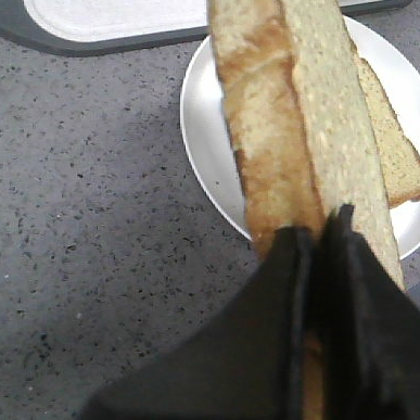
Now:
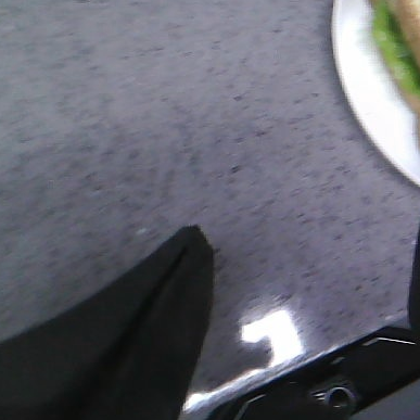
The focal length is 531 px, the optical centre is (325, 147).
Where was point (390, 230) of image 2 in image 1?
hidden
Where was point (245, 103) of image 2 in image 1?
[88, 180]
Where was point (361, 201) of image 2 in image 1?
[207, 271]
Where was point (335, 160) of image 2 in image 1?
[181, 231]
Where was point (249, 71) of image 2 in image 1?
[94, 148]
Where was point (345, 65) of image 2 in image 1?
[190, 141]
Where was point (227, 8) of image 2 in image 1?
[75, 89]
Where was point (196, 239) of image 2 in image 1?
on the gripper
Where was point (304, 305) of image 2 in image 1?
hidden
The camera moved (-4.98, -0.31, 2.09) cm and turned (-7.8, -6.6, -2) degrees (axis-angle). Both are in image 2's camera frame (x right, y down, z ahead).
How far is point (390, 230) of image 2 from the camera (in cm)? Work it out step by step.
Same point in image 1: hidden, so can't triangulate
Depth ≈ 27.6 cm
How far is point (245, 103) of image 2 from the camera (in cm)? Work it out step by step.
Same point in image 1: (88, 180)
Lens distortion: small
With the camera's turn undone = (88, 180) rotated by (7.8, 6.6, 2) degrees = (158, 101)
Shift in x = 158 - 245 = -87 px
Pixels from centre = 158 - 325 = -167 px
Depth = (focal length × move right - pixels from centre × move ahead) / shift = (531 × (-4.98) - (-167) × 2.09) / (-87) = (-2644.38 - (-349.03)) / (-87) = -2295.35 / (-87) = 26.4 cm
